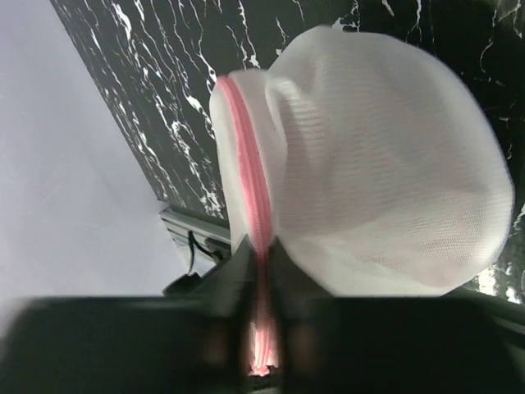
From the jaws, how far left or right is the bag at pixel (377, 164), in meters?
About 0.054 m right.

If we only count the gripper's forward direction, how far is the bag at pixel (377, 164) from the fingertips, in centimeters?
2.7 cm more.

